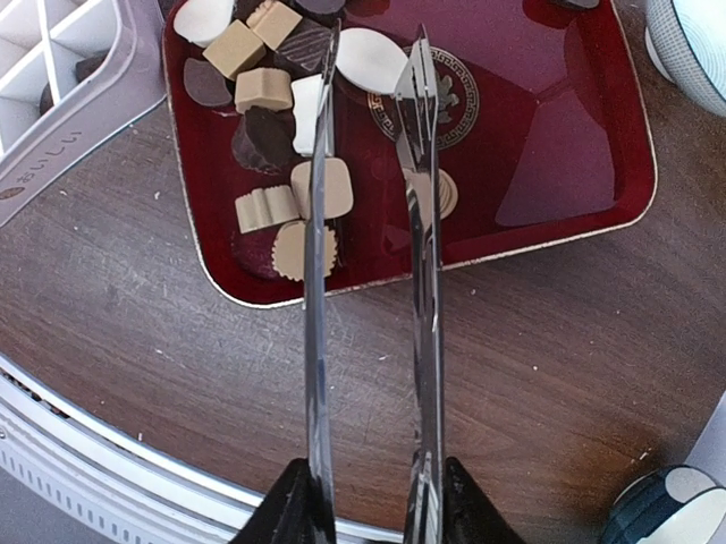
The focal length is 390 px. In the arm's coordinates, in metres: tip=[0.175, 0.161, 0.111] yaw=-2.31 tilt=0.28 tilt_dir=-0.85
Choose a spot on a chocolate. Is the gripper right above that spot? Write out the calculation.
Chocolate: pixel (261, 142)
Where the gripper would land: (367, 347)
Gap right in the image ≈ -0.042 m
Gap up in the image ≈ 0.100 m
Image right, in the arm's axes = (cos(yaw), sin(yaw)) = (cos(-2.31), sin(-2.31)) = (-0.674, -0.739)
Image up, in the arm's axes = (-sin(yaw), cos(yaw)) = (0.739, -0.674)
Move = gap right × image right + gap up × image up = -0.042 × (-0.674, -0.739) + 0.100 × (0.739, -0.674) = (0.102, -0.036) m
Goal = tip + move = (0.175, 0.161) + (0.102, -0.036) = (0.277, 0.125) m
Distance to move = √(0.102² + (-0.036)²) = 0.108 m
Lined up (within 0.02 m)? 0.108 ≥ 0.02, so no
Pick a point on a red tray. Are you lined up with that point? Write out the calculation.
Red tray: pixel (546, 144)
Where the gripper would land: (367, 347)
Gap right in the image ≈ 0.096 m
Gap up in the image ≈ 0.104 m
Image right, in the arm's axes = (cos(yaw), sin(yaw)) = (cos(-2.31), sin(-2.31)) = (-0.674, -0.739)
Image up, in the arm's axes = (-sin(yaw), cos(yaw)) = (0.739, -0.674)
Move = gap right × image right + gap up × image up = 0.096 × (-0.674, -0.739) + 0.104 × (0.739, -0.674) = (0.012, -0.141) m
Goal = tip + move = (0.175, 0.161) + (0.012, -0.141) = (0.187, 0.020) m
Distance to move = √(0.012² + (-0.141)²) = 0.142 m
Lined up (within 0.02 m)? 0.142 ≥ 0.02, so no
